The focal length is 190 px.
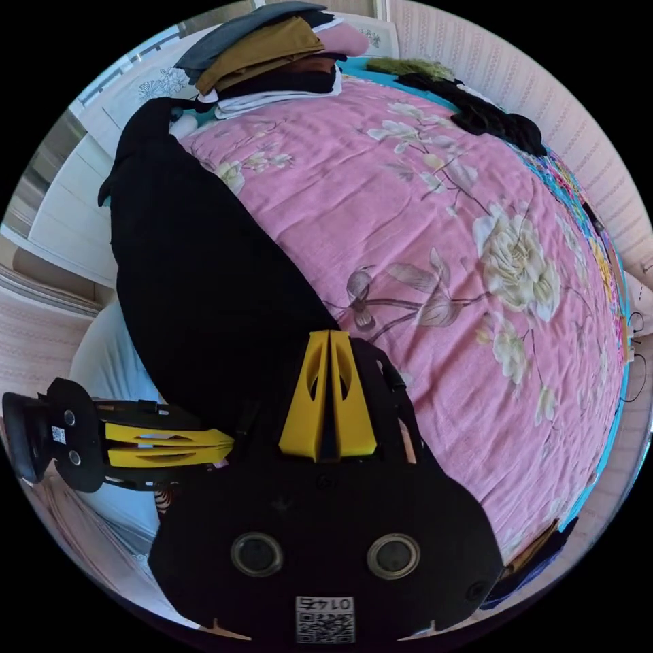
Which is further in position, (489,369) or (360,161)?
(360,161)

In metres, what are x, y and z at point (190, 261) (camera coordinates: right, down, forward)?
(-0.142, -0.074, 0.161)

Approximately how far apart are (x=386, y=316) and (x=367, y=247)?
0.070 m

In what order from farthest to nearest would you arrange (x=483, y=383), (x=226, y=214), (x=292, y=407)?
1. (x=226, y=214)
2. (x=483, y=383)
3. (x=292, y=407)

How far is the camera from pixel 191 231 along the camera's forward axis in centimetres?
16.5

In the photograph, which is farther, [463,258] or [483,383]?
[463,258]

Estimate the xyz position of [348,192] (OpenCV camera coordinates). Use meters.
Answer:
(0.025, -0.162, 0.186)

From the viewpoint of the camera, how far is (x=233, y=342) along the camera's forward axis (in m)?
0.151

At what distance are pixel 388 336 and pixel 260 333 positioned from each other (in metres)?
0.107

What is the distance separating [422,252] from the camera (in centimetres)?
17.2

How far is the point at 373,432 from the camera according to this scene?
6.2cm

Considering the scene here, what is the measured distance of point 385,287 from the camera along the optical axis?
0.165 meters

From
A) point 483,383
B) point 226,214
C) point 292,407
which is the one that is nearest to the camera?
point 292,407

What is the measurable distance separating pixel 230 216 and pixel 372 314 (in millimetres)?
182

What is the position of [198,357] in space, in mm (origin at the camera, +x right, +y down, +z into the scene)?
(-115, 23, 147)

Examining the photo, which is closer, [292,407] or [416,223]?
[292,407]

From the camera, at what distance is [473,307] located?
15.7 cm

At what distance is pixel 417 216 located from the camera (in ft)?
0.595

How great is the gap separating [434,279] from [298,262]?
13.4cm

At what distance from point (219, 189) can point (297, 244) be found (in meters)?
0.141

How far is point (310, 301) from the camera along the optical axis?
0.522 ft

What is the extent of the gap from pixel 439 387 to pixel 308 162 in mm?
303

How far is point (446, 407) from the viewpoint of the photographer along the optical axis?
0.144 meters
